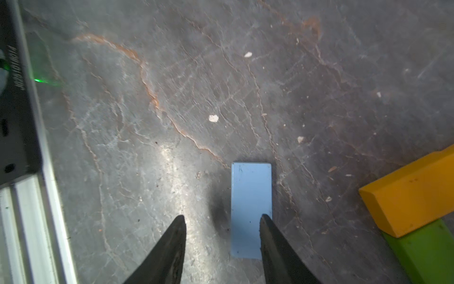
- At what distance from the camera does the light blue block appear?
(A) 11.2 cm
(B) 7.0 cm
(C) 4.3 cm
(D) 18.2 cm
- A
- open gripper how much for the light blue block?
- 2.9 cm.
